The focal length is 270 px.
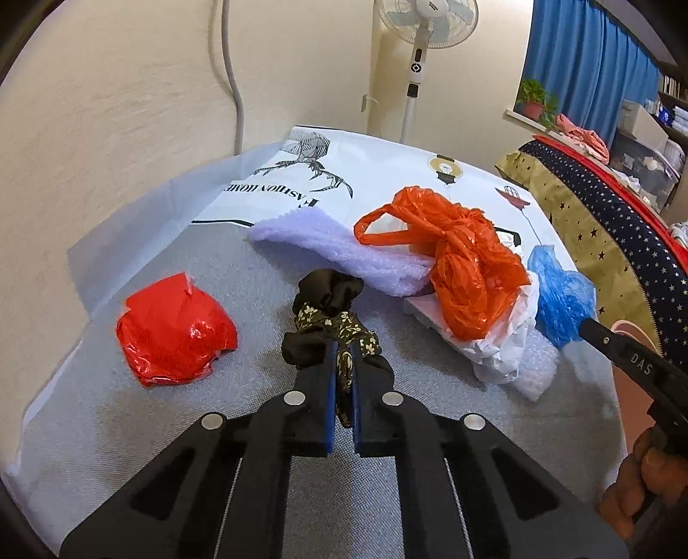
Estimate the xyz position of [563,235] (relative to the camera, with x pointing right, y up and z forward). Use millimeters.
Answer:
(601, 126, 536)

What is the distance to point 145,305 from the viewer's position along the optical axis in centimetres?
13.3

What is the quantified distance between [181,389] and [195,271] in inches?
4.08

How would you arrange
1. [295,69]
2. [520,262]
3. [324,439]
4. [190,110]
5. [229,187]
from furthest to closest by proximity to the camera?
1. [295,69]
2. [229,187]
3. [190,110]
4. [520,262]
5. [324,439]

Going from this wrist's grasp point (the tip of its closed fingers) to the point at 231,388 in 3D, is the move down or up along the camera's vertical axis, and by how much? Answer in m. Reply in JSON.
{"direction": "down", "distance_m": 0.029}

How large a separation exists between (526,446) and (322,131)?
1.740 feet

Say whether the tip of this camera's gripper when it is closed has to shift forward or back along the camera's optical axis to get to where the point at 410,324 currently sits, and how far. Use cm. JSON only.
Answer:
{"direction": "forward", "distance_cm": 5.5}

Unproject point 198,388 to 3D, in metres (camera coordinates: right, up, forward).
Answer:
(-0.088, -0.065, 0.133)

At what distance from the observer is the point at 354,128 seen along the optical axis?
102.4 cm

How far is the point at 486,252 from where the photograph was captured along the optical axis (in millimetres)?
155

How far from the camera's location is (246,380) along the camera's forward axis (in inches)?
5.64

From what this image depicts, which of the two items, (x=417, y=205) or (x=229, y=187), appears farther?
(x=229, y=187)

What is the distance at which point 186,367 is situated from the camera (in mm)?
129

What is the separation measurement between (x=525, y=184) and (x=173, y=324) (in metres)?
1.049

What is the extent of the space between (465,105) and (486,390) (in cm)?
150.6

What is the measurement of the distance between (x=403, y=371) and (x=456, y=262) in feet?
0.250

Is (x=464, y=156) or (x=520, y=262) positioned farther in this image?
(x=464, y=156)

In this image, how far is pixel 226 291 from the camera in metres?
0.187

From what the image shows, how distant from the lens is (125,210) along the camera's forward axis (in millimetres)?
163

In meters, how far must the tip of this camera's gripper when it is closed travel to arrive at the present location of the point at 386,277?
0.052

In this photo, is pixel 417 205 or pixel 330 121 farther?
pixel 330 121

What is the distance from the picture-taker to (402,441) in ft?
0.201

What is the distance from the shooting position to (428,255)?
17.9 centimetres

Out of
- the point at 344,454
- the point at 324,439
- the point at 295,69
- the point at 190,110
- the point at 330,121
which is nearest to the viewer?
the point at 324,439

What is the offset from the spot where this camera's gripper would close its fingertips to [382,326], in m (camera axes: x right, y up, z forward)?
(0.027, 0.003, 0.052)

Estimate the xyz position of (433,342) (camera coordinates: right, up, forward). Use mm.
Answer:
(63, -43, 176)

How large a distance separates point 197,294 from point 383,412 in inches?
5.36
